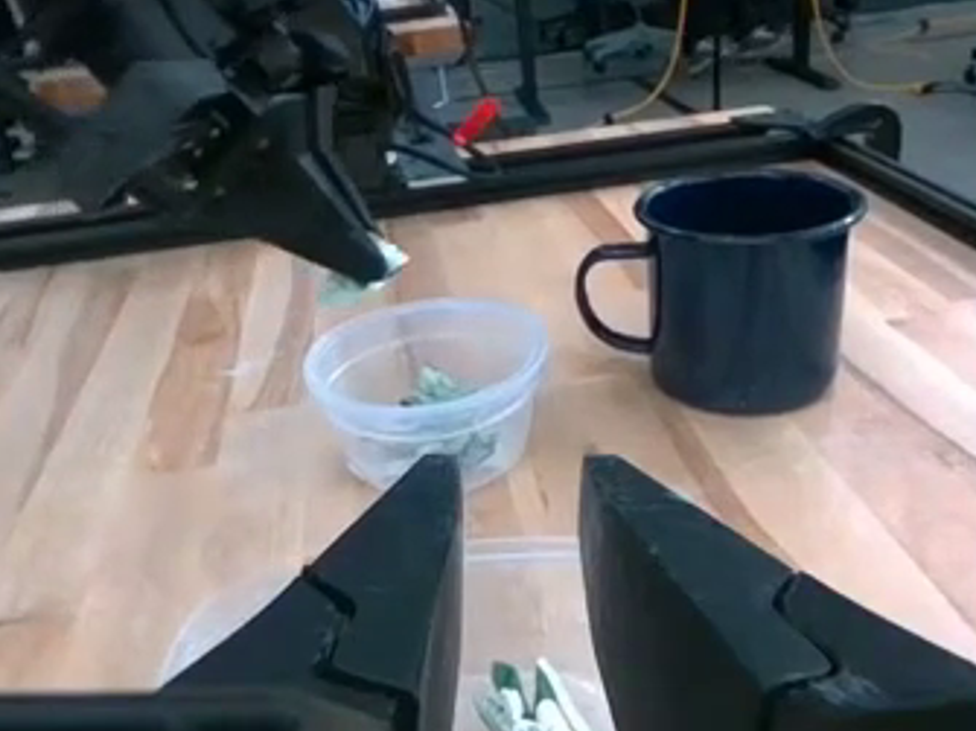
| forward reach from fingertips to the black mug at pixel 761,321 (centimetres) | 29.6 |
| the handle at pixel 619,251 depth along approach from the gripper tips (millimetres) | 347 |
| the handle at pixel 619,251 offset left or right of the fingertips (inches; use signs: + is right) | 2.7 |
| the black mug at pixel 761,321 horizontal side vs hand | right |
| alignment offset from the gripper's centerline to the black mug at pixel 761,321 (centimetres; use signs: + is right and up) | (12.5, -7.8) |
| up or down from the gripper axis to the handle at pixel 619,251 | down |
